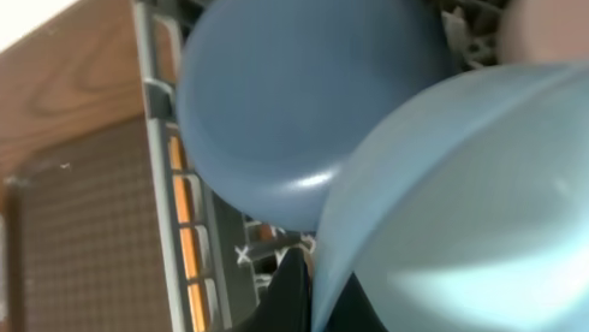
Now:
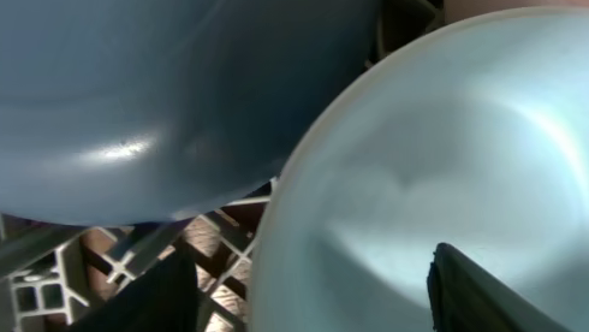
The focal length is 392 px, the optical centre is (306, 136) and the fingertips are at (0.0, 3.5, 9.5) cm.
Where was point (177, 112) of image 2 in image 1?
[327, 164]
